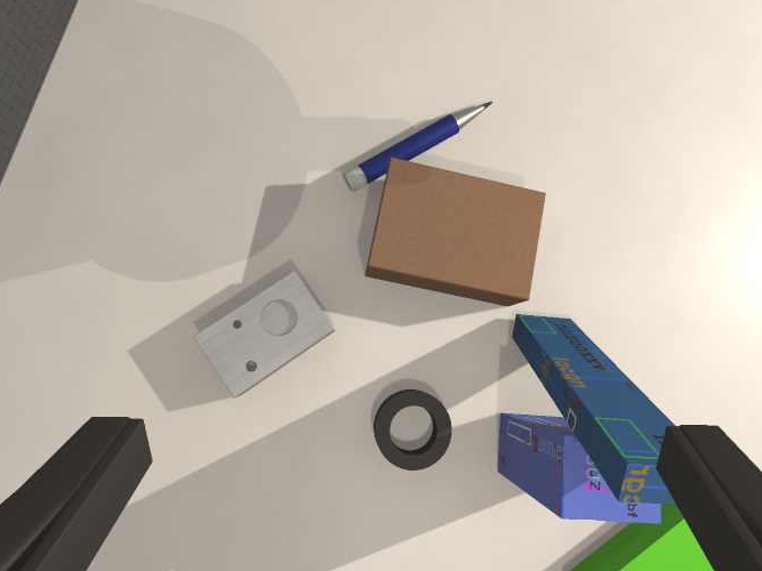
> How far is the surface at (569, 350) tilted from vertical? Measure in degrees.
25
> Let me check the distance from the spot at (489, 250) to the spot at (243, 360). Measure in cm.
17.4
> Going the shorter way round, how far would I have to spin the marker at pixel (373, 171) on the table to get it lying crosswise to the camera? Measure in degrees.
32
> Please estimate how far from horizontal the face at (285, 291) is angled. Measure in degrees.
0
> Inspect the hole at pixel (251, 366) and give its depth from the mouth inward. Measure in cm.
1.0
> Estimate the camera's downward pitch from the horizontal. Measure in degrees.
82
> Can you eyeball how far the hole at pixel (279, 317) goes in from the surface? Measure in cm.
0.3
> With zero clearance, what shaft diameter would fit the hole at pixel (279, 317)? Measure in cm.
2.4
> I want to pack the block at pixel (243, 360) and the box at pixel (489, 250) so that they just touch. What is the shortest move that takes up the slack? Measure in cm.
3.9
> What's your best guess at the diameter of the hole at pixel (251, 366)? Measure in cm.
0.7
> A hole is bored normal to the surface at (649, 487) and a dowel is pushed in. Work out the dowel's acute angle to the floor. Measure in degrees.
65
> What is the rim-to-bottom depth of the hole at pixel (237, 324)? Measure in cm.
1.1
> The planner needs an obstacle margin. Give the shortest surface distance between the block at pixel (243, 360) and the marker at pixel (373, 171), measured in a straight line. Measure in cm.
7.2
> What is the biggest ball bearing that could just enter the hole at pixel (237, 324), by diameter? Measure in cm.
0.6
